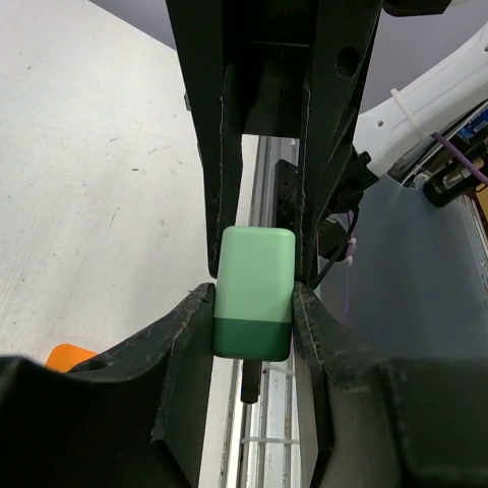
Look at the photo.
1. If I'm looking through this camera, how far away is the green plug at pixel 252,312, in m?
approx. 0.131 metres
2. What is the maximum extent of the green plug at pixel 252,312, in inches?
approx. 1.7 inches
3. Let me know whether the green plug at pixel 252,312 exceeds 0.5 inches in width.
yes
